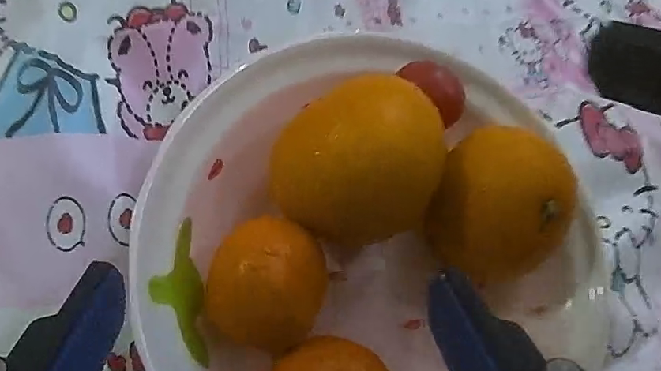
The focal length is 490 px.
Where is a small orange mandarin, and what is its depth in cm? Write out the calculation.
Location: (269, 274)
Edge pixels: (249, 345), (285, 219)
Apparent size = √((285 − 249)² + (345 − 219)²) = 131 px
Physical size ≈ 4.2 cm
Distance = focal length × physical size / apparent size = 490 × 4.2 / 131 = 15.7 cm
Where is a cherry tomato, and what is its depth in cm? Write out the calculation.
Location: (445, 89)
Edge pixels: (414, 61), (462, 114)
Apparent size = √((462 − 414)² + (114 − 61)²) = 72 px
Physical size ≈ 3.0 cm
Distance = focal length × physical size / apparent size = 490 × 3.0 / 72 = 20.4 cm
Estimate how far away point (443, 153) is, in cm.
16.3
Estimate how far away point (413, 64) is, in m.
0.197
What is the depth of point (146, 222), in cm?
15.5
